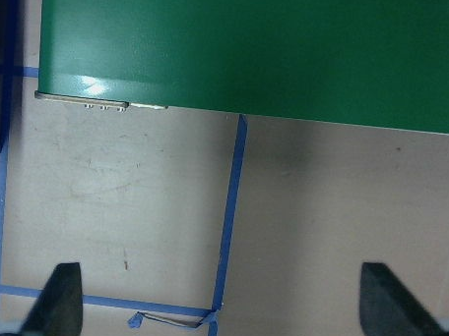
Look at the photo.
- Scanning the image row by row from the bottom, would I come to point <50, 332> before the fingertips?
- yes
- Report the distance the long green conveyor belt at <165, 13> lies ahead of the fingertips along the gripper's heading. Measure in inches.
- approx. 9.2 in
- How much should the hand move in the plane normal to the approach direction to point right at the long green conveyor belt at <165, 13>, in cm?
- left: 3.4 cm; up: 11.1 cm
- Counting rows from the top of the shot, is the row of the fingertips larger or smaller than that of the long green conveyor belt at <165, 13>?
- larger
